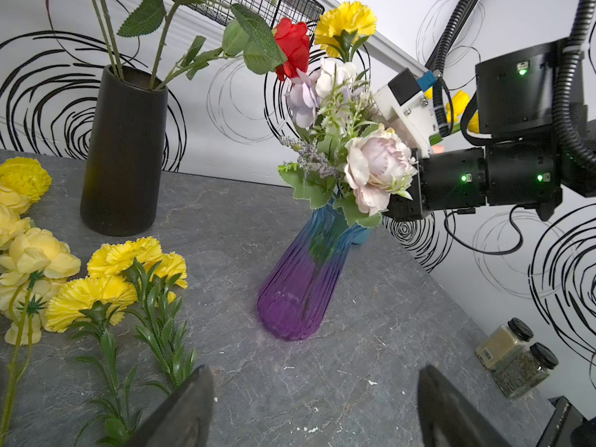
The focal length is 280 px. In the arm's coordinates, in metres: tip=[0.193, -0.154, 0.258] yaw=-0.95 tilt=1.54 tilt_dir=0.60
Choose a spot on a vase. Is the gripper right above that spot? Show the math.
Vase: at (126, 145)
Spot straight below the gripper: below the picture
Offset right in the picture: about -0.211 m
Offset up in the picture: about 0.298 m
Picture right, in the arm's axes = (cos(yaw), sin(yaw)) = (cos(-0.95), sin(-0.95)) = (0.582, -0.813)
Picture up, in the arm's axes = (-sin(yaw), cos(yaw)) = (0.813, 0.582)
Move = offset right * picture right + offset up * picture up = -0.211 * (0.582, -0.813) + 0.298 * (0.813, 0.582) = (0.119, 0.345) m
New position = tip + move = (0.193, -0.154) + (0.119, 0.345) = (0.312, 0.191) m
Length of the move = sqrt(0.119^2 + 0.345^2) = 0.365 m
Lined up (within 0.02 m)? 0.365 >= 0.02, so no
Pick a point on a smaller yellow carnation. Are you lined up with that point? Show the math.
Smaller yellow carnation: at (81, 292)
Spot straight below the gripper: below the picture
Offset right in the picture: about -0.162 m
Offset up in the picture: about 0.154 m
Picture right, in the arm's axes = (cos(yaw), sin(yaw)) = (cos(-0.95), sin(-0.95)) = (0.582, -0.813)
Picture up, in the arm's axes = (-sin(yaw), cos(yaw)) = (0.813, 0.582)
Move = offset right * picture right + offset up * picture up = -0.162 * (0.582, -0.813) + 0.154 * (0.813, 0.582) = (0.031, 0.221) m
New position = tip + move = (0.193, -0.154) + (0.031, 0.221) = (0.224, 0.067) m
Length of the move = sqrt(0.031^2 + 0.221^2) = 0.223 m
Lined up (within 0.02 m)? 0.223 >= 0.02, so no
